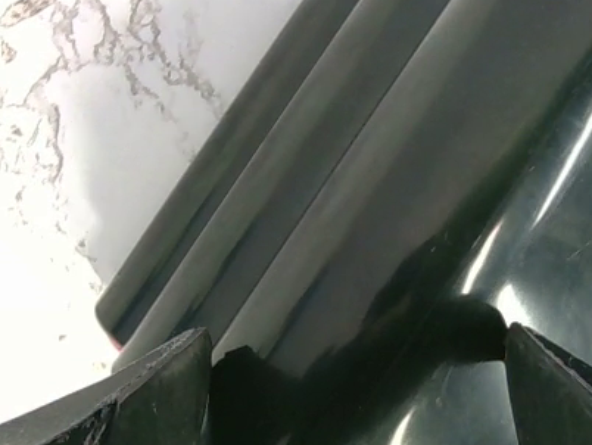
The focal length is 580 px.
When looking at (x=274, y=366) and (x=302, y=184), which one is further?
(x=302, y=184)

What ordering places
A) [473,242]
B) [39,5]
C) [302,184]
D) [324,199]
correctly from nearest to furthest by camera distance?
[473,242] < [324,199] < [302,184] < [39,5]

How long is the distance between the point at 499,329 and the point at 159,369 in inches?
3.23

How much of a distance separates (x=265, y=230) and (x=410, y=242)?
0.217ft

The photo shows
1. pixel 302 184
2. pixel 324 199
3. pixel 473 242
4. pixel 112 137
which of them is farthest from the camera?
pixel 112 137

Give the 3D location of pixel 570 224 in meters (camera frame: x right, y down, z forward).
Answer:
(0.070, 0.000, 0.140)

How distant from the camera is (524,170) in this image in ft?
0.43

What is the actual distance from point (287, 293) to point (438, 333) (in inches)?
1.51

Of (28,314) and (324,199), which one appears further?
(28,314)

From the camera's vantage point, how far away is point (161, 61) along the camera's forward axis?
0.897ft

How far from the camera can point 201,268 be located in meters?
0.20

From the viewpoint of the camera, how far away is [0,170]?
0.26 m

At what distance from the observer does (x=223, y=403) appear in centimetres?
14.3

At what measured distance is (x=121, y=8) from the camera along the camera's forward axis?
262 millimetres

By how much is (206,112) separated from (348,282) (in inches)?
6.82

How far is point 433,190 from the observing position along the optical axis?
13.5cm

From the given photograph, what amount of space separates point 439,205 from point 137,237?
19.1 cm

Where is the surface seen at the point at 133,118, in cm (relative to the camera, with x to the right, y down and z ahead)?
(-7.3, -4.7, 27.6)

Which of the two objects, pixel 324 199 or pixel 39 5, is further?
pixel 39 5

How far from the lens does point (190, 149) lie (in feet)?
0.95

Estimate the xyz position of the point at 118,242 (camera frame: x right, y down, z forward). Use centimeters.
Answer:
(-8.4, 1.0, 28.7)

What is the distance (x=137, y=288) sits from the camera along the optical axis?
0.778 feet

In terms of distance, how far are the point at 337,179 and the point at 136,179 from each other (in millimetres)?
156
